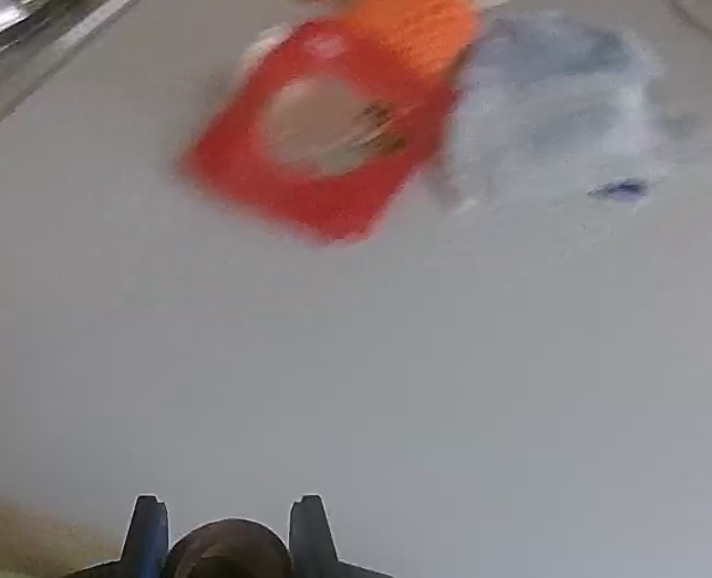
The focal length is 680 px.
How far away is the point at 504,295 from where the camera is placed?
257 mm

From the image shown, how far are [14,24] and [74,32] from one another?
0.056 m

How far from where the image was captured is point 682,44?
1.410 ft

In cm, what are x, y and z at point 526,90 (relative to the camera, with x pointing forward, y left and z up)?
(32.9, -8.9, 10.0)

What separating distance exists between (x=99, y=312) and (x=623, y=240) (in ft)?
0.722

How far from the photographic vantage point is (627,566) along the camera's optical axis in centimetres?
18.1

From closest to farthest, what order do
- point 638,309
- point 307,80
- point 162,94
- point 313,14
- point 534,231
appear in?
point 638,309
point 534,231
point 307,80
point 162,94
point 313,14

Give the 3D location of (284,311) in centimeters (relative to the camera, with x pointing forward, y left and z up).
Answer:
(25.1, 2.6, -0.8)

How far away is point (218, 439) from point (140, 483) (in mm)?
29

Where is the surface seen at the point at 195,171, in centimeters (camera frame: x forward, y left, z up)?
(30.7, 7.3, 5.5)

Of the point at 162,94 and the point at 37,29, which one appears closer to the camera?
the point at 162,94

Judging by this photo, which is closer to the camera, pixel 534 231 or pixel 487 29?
pixel 534 231

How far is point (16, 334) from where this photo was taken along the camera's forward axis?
9.56 inches

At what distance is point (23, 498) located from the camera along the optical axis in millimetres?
193

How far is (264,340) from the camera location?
241mm

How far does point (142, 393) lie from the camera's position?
22.4cm

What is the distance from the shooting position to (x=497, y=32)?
370 millimetres

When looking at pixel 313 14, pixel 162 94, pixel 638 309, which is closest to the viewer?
pixel 638 309

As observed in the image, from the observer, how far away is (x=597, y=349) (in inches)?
9.39

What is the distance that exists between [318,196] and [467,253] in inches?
2.65

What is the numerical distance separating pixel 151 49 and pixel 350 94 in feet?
0.576

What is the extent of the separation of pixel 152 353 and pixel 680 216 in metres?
0.241

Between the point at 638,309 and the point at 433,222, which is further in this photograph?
the point at 433,222
